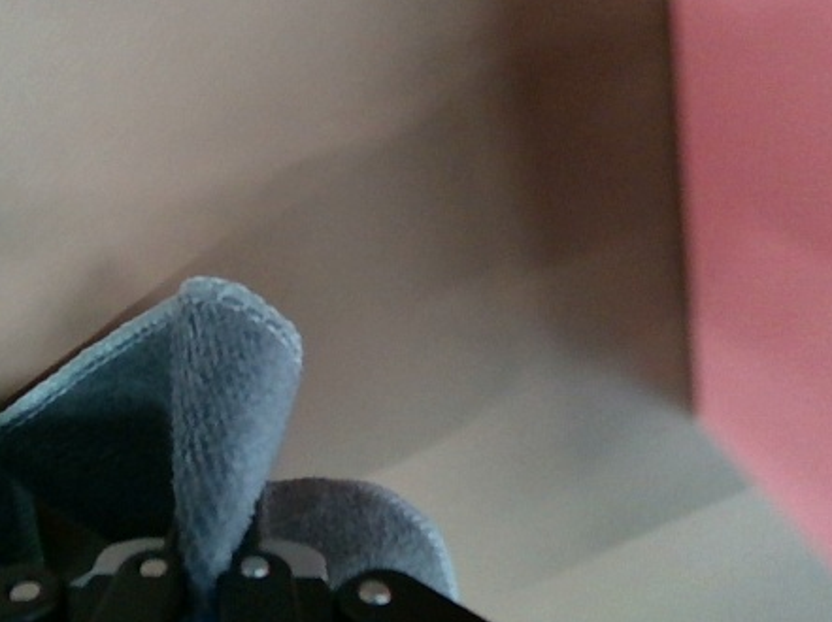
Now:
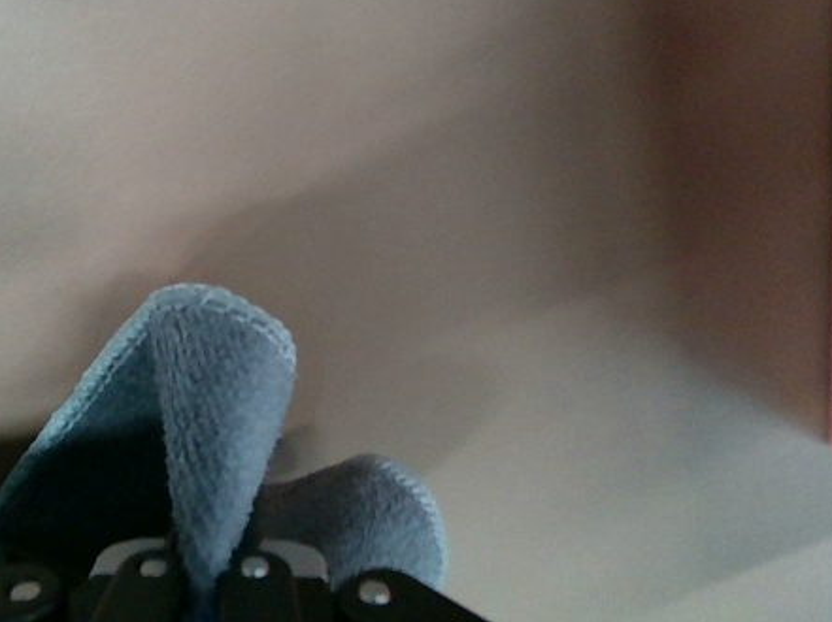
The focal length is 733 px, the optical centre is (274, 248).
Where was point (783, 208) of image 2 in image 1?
[640, 215]
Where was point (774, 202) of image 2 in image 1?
[631, 210]
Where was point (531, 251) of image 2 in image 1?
[421, 255]
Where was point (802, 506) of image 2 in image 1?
[679, 482]
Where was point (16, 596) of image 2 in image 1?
on the gripper
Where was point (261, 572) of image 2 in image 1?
on the gripper
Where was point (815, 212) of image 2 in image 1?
[668, 218]
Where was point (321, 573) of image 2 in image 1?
on the gripper
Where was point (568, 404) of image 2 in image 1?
[463, 393]
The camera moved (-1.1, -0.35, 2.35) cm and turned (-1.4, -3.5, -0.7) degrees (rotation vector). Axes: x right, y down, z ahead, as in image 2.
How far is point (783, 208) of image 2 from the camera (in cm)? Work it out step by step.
Same point in image 1: (640, 215)
Lens distortion: small
With the camera's turn undone = (640, 215) rotated by (1.4, 3.5, 0.7) degrees = (699, 201)
Disparity in x = 699 - 783 = -84 px
Pixels from centre = 699 - 274 = 425 px
Depth = (focal length · move right - pixels from centre · move ahead) / disparity = (733 · (-1.1) - 425 · 2.35) / (-84) = (-806.3 - 998.75) / (-84) = -1805.05 / (-84) = 21.5 cm
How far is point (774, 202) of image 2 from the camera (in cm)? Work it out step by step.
Same point in image 1: (631, 210)
Lens distortion: small
With the camera's turn undone = (631, 210) rotated by (1.4, 3.5, 0.7) degrees = (689, 195)
Disparity in x = 689 - 774 = -85 px
Pixels from centre = 689 - 274 = 415 px
Depth = (focal length · move right - pixels from centre · move ahead) / disparity = (733 · (-1.1) - 415 · 2.35) / (-85) = (-806.3 - 975.25) / (-85) = -1781.55 / (-85) = 21.0 cm
